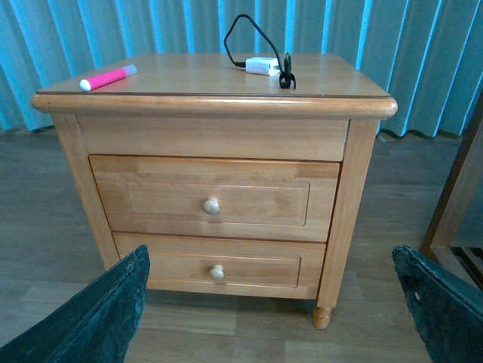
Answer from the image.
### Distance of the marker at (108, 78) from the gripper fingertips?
~44.0 centimetres

